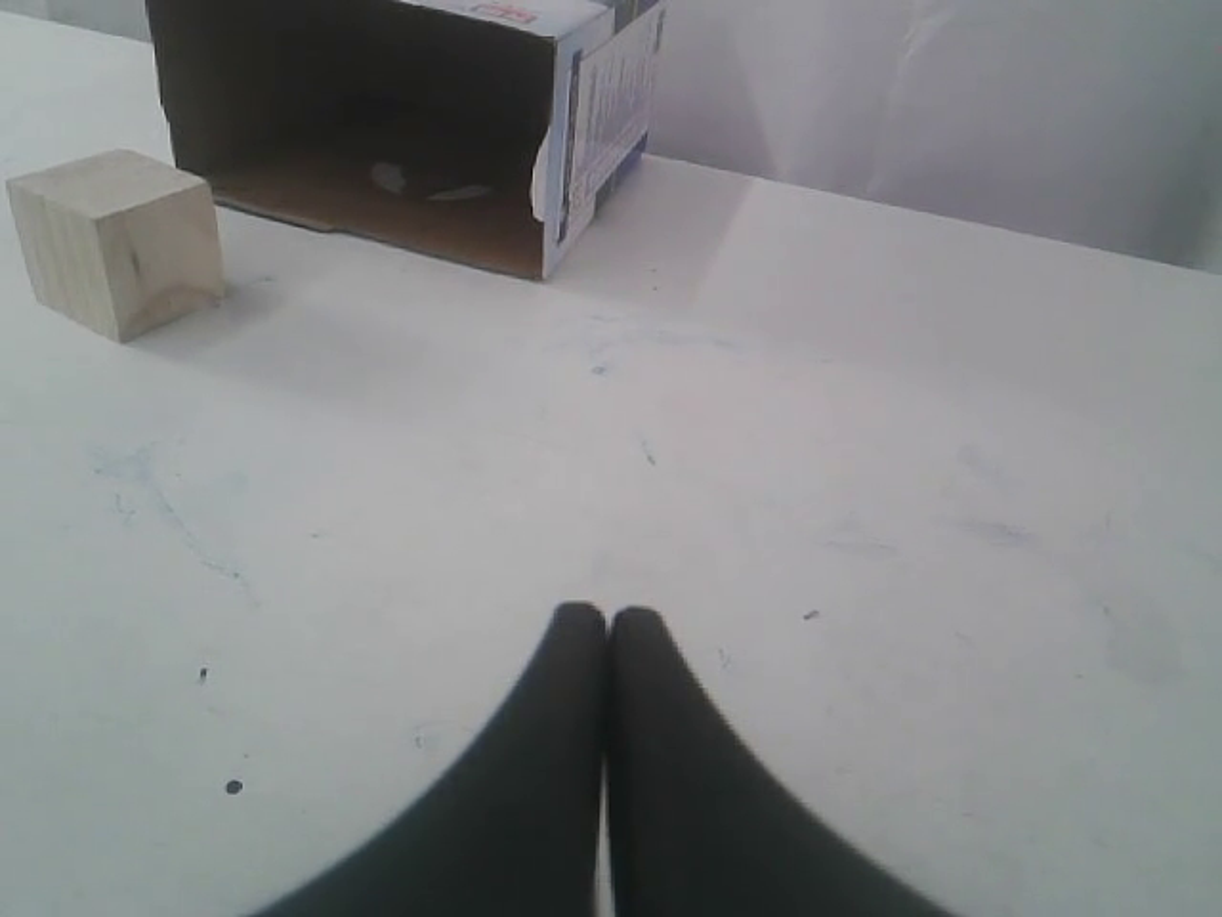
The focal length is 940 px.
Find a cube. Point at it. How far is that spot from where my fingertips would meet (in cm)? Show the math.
Where the fingertips would meet: at (604, 672), depth ≈ 12.0 cm
Cube: at (117, 241), depth ≈ 42.2 cm
Ahead = object depth − fingertip depth = 42.2 − 12.0 = 30.2 cm
Right of the fingertips ≈ -21.8 cm
Down from the fingertips ≈ -11.2 cm
Total distance = √(ahead² + right² + down²) = √(30.2² + (-21.8)² + (-11.2)²) = 38.9 cm
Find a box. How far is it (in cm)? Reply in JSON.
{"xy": [606, 94], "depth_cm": 56.4}
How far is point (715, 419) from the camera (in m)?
0.45
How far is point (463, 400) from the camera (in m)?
0.44
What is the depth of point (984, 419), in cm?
47.2
